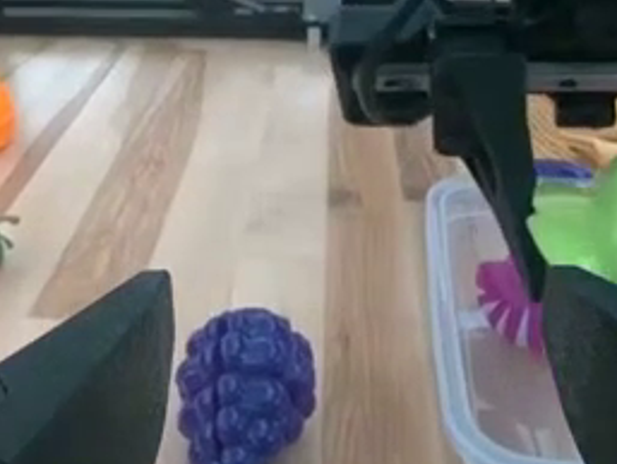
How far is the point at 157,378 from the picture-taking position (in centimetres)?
9.5

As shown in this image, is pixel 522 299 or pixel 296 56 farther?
pixel 296 56

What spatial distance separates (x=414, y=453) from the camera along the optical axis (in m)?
0.29

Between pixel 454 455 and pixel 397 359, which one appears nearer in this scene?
pixel 454 455

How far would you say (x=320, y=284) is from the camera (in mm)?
381

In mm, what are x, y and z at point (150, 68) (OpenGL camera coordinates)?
(-130, 134, -628)

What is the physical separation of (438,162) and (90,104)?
256mm

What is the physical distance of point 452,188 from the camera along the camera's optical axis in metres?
0.36

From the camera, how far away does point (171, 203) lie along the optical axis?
1.457ft

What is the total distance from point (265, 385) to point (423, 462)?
0.07 m

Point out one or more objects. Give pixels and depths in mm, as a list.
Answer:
- tupperware [524, 426]: 303 mm

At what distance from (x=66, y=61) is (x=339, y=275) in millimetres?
375

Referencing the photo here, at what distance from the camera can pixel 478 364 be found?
0.33 metres

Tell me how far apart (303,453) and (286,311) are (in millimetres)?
83

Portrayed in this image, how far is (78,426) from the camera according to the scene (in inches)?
2.83

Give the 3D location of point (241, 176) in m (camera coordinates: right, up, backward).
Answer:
(-0.041, 0.034, -0.471)

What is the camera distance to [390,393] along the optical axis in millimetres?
320

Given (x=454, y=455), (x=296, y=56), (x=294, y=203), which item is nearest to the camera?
(x=454, y=455)
